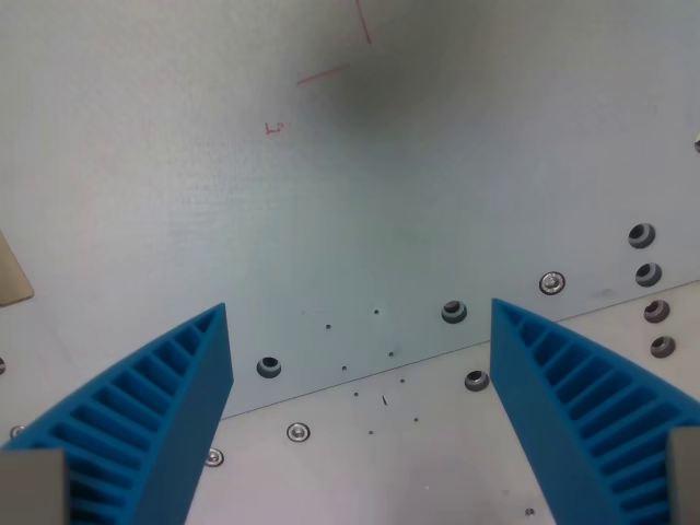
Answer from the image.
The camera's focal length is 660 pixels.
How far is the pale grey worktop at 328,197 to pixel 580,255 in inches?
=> distance from the pale grey worktop at 328,197 to pixel 580,255 is roughly 7 inches
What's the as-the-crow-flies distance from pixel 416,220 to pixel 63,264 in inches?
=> Between pixel 416,220 and pixel 63,264, the distance is 9 inches.
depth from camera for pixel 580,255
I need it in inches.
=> The camera sees pixel 580,255 at a depth of 18 inches.
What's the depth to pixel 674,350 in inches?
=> Pixel 674,350 lies at roughly 20 inches from the camera.
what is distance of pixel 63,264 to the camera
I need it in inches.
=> The distance between the lens and pixel 63,264 is 18 inches.
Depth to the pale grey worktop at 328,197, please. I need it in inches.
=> From the viewpoint of this photo, the pale grey worktop at 328,197 is 17 inches away.
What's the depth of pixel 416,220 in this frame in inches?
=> Pixel 416,220 sits 18 inches from the camera.
